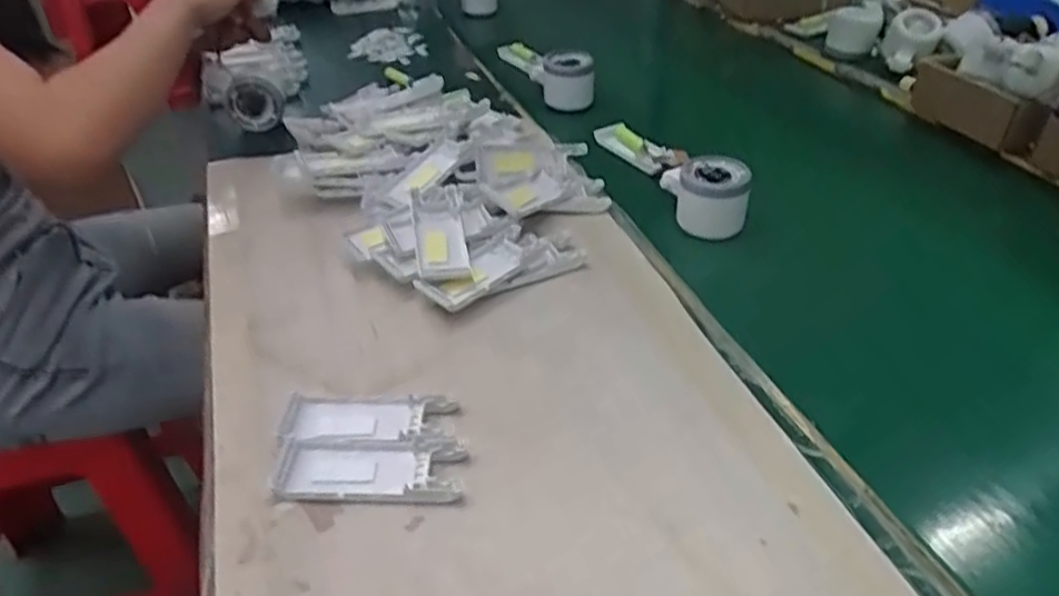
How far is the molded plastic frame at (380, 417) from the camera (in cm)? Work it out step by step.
Edges: (285, 410), (457, 411)
Actual size ~ 10.4 cm
Apparent size = sqrt((457 - 285)**2 + (411 - 410)**2) = 172 px
Focal length ~ 740 px
Depth = focal length * actual size / apparent size = 740 * 10.4 / 172 = 44.7 cm
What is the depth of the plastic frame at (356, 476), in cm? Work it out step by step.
Edges: (272, 487), (462, 490)
Actual size ~ 10.8 cm
Apparent size = sqrt((462 - 272)**2 + (490 - 487)**2) = 190 px
Depth = focal length * actual size / apparent size = 740 * 10.8 / 190 = 42.1 cm
